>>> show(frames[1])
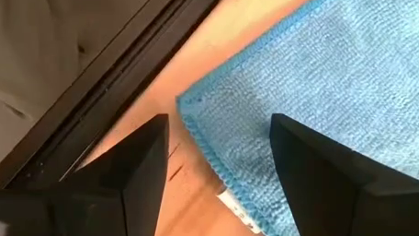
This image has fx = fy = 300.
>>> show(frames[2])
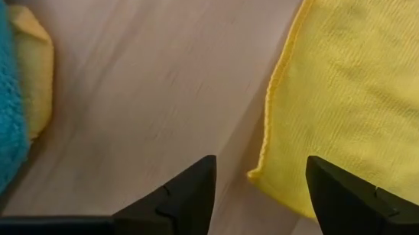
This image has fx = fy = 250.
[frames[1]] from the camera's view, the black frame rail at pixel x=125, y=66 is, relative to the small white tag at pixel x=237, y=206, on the left.
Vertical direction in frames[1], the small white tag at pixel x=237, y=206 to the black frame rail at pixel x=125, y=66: up.
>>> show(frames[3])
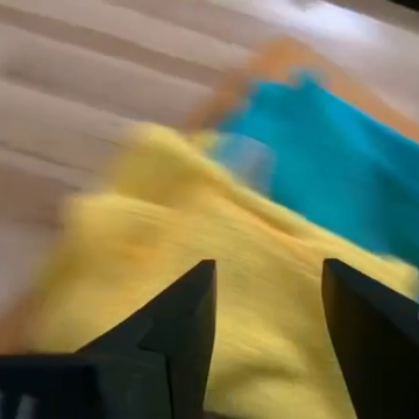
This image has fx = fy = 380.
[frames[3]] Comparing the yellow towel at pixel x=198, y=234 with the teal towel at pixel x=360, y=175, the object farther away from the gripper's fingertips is the teal towel.
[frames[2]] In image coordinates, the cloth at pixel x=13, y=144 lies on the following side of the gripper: left.
